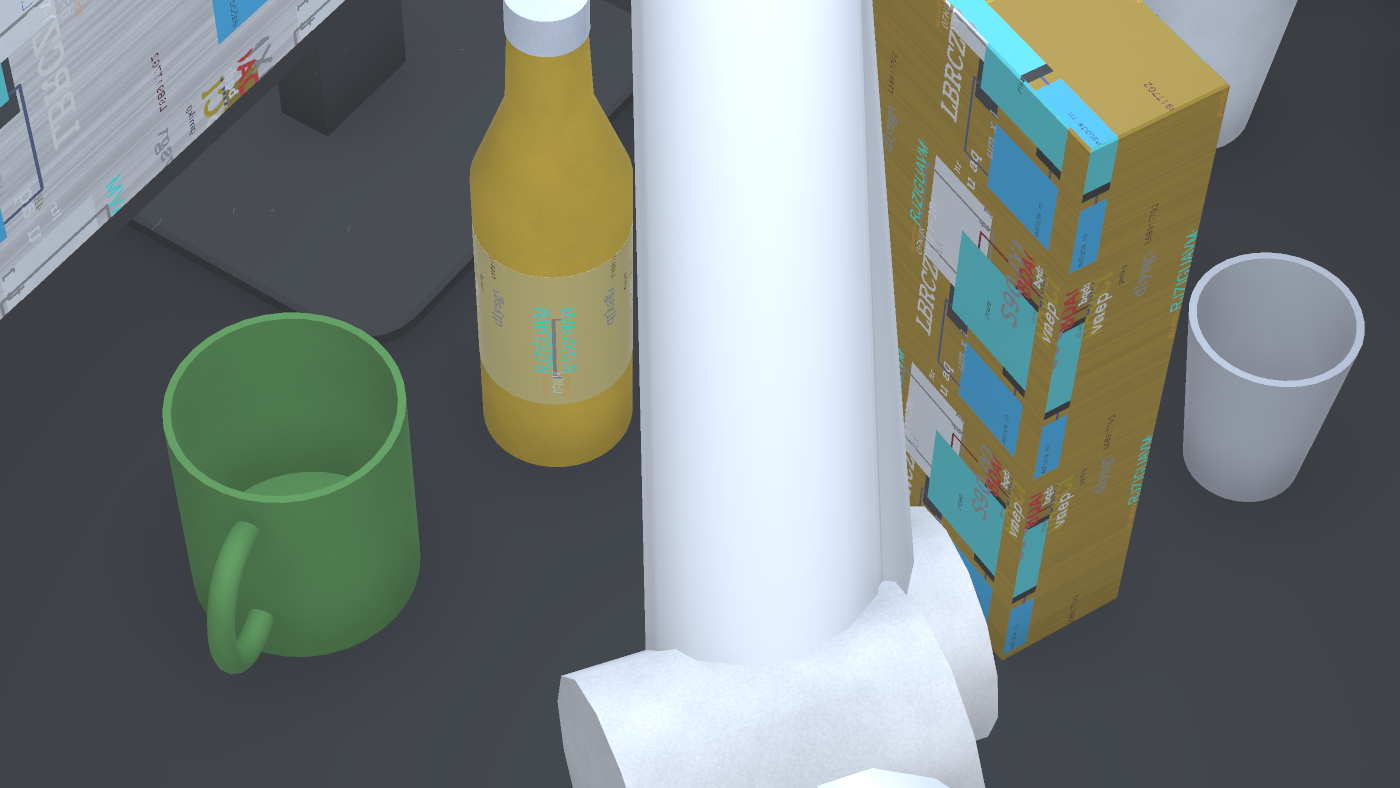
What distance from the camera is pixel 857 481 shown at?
2.615ft

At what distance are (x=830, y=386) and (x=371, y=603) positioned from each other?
1.273ft

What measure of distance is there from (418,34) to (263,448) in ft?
0.806

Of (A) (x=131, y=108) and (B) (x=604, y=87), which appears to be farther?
(B) (x=604, y=87)

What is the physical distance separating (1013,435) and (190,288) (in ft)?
1.251

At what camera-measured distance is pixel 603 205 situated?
1101mm

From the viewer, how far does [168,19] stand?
1.136m

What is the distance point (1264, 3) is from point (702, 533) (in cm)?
54.3

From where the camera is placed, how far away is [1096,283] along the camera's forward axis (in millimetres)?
992

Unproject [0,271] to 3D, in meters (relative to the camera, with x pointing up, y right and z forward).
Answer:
(0.045, -0.257, 1.118)

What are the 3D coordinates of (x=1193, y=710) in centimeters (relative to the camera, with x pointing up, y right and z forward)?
(-11.9, 18.5, 114.2)

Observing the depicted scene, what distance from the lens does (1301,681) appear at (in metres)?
1.151

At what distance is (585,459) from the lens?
47.53 inches

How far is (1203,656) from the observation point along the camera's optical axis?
115.7cm

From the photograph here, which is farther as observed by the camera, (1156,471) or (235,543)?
(1156,471)

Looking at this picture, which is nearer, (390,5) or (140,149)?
(140,149)

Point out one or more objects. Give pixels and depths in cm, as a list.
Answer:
- mug [285,440]: 118.1 cm
- bottle [553,248]: 110.5 cm

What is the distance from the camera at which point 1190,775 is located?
112.4cm
